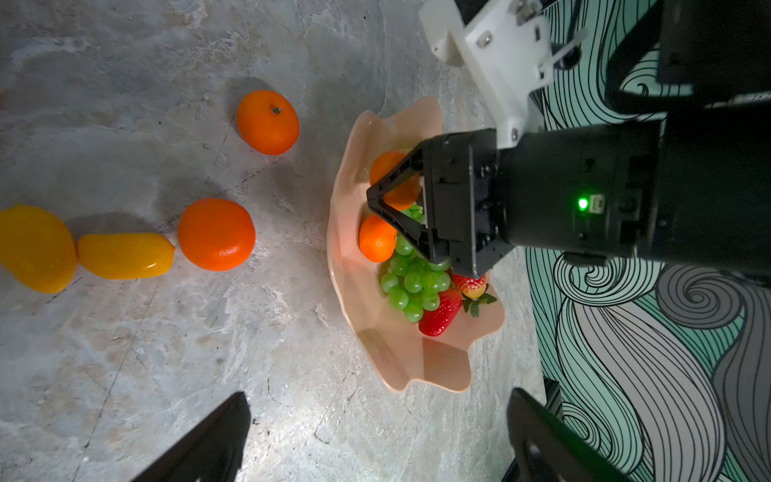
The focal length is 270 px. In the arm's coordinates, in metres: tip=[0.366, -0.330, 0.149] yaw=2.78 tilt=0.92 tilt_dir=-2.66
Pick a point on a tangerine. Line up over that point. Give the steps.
Tangerine: at (376, 244)
Where the gripper would land: (256, 346)
Error right in the image ≈ 0.085 m
Error up in the image ≈ 0.075 m
Image right, in the arm's axes = (cos(yaw), sin(yaw)) = (cos(2.78), sin(2.78)) = (-0.935, 0.354)
Image up, in the arm's axes = (-sin(yaw), cos(yaw)) = (-0.354, -0.935)
Move = error right * image right + error up * image up = 0.085 * (-0.935, 0.354) + 0.075 * (-0.354, -0.935) = (-0.106, -0.040) m
New position = tip + move = (0.366, -0.330) + (-0.106, -0.040) = (0.260, -0.370) m
Length of the move = sqrt((-0.106)^2 + (-0.040)^2) = 0.113 m
Lined up already (within 0.02 m)? 0.113 >= 0.02, so no
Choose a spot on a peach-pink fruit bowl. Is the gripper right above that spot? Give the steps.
Peach-pink fruit bowl: at (417, 363)
Where the gripper would land: (256, 346)
Error right in the image ≈ 0.126 m
Error up in the image ≈ -0.023 m
Image right, in the arm's axes = (cos(yaw), sin(yaw)) = (cos(2.78), sin(2.78)) = (-0.935, 0.354)
Image up, in the arm's axes = (-sin(yaw), cos(yaw)) = (-0.354, -0.935)
Move = error right * image right + error up * image up = 0.126 * (-0.935, 0.354) + (-0.023) * (-0.354, -0.935) = (-0.110, 0.066) m
New position = tip + move = (0.366, -0.330) + (-0.110, 0.066) = (0.256, -0.264) m
Length of the move = sqrt((-0.110)^2 + 0.066^2) = 0.128 m
Lined up (within 0.02 m)? 0.128 >= 0.02, so no
